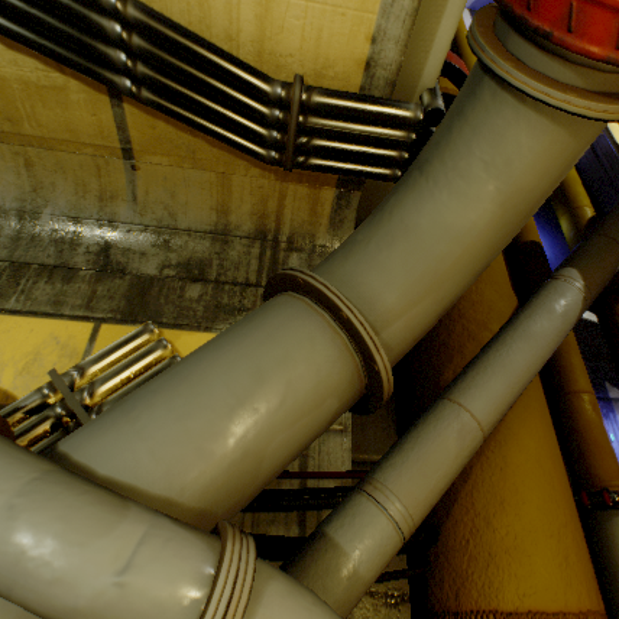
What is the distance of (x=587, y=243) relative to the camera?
2.50 metres

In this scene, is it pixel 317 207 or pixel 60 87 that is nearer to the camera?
pixel 60 87

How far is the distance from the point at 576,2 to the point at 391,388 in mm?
1262

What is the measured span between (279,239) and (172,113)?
2.84 ft

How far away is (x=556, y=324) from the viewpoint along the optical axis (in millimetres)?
2131

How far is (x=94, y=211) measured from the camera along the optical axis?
8.08 feet

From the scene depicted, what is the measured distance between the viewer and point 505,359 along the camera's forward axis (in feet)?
6.52

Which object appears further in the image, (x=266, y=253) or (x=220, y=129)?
(x=266, y=253)

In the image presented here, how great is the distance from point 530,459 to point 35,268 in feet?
8.11

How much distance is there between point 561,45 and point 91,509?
1609 mm

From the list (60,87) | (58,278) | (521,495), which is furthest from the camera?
(58,278)

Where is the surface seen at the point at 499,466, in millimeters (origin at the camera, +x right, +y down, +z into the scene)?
(778, 629, 1897)

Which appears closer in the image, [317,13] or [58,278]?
[317,13]

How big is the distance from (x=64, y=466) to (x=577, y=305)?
222 centimetres

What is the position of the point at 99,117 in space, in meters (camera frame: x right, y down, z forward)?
(-0.96, -0.89, 2.11)

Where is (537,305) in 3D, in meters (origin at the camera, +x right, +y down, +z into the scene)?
(1.11, -0.02, 2.20)

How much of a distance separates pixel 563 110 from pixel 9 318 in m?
2.41

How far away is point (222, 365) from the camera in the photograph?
1458 mm

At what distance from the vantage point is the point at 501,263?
8.36 ft

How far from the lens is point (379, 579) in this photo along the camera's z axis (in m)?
1.83

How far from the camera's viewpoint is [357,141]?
80.9 inches

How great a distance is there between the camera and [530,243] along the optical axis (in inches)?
119

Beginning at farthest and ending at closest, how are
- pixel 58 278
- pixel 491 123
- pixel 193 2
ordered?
pixel 58 278 > pixel 193 2 > pixel 491 123
